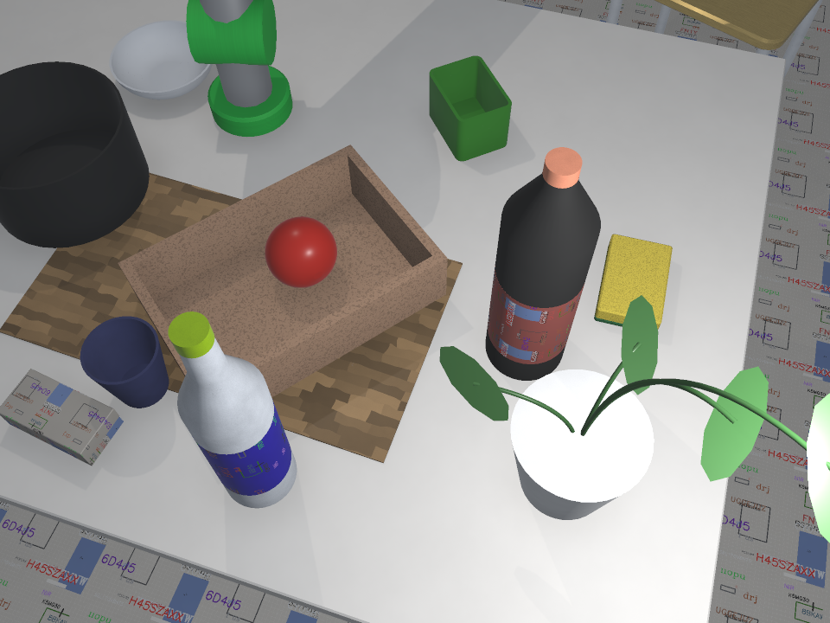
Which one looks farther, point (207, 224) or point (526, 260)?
point (207, 224)

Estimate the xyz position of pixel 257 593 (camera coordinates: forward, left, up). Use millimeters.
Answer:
(1696, 325, -579)

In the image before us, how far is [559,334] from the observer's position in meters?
0.833

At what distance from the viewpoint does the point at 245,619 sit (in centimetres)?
167.0

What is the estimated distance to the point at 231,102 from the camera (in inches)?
42.51

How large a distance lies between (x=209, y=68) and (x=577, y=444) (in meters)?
0.720

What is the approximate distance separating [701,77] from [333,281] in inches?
23.55

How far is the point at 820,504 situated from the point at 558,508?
12.72 inches

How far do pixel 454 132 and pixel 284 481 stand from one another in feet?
1.596

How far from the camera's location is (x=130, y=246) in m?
1.005

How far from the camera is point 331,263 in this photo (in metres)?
0.933

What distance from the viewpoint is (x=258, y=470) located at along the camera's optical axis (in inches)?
29.80

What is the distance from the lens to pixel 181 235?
919 mm

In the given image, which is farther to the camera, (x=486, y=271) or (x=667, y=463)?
(x=486, y=271)

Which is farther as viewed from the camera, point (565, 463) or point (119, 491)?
point (119, 491)

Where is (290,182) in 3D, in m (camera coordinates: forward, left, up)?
(0.957, 0.145, 0.150)

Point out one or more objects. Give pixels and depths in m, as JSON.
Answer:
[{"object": "cup", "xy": [124, 359], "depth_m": 0.901}, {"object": "bottle", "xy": [232, 416], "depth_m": 0.669}]

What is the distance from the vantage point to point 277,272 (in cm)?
92.0
